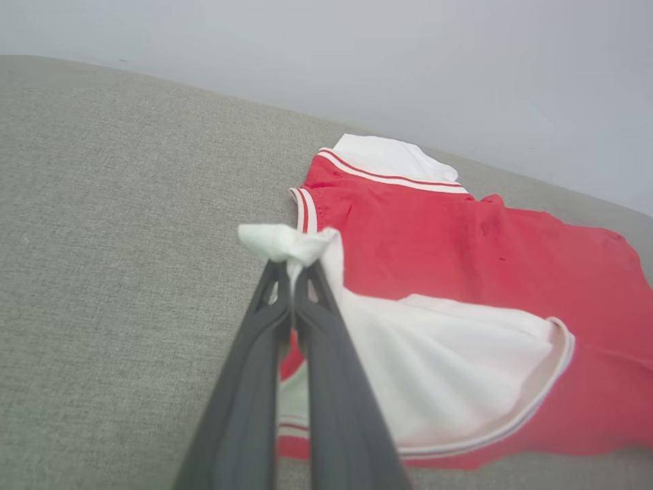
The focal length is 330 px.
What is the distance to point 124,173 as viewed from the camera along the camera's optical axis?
254 millimetres

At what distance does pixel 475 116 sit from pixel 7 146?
655mm

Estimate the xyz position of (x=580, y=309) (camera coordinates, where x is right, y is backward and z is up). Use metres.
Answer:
(0.234, -0.316, -0.059)

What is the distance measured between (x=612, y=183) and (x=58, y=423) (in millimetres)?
979

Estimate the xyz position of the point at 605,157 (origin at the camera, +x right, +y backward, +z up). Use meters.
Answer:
(0.568, -0.684, 0.178)

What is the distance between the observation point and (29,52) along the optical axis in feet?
1.609

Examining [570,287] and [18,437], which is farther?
[570,287]

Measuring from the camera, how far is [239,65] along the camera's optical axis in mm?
525

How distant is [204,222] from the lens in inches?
9.72

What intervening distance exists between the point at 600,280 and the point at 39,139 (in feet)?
1.788

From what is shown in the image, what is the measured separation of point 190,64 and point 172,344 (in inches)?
19.72

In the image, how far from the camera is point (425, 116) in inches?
23.80

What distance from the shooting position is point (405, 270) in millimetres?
268

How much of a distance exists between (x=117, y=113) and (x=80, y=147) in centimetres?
6.4

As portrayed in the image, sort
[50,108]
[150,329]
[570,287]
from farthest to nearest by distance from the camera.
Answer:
[570,287]
[50,108]
[150,329]

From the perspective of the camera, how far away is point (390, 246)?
277mm

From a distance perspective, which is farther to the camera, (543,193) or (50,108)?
(543,193)

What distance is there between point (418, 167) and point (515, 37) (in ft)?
1.078

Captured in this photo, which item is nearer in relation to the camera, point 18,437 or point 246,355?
point 246,355

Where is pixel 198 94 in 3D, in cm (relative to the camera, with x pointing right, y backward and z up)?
(-15.1, -38.0, 17.8)

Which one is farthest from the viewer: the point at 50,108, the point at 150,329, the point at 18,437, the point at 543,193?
the point at 543,193

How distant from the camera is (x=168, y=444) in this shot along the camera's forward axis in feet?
0.527

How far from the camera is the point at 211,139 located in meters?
0.318
